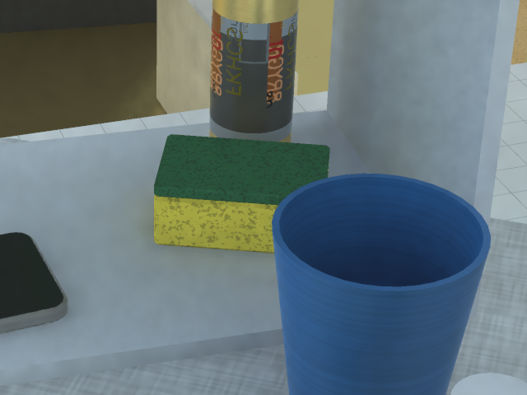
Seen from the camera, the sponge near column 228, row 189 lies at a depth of 75 cm.
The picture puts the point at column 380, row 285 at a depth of 67 cm.
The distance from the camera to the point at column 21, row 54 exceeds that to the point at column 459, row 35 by 193 cm.
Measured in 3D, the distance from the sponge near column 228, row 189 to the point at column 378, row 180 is 12 cm.
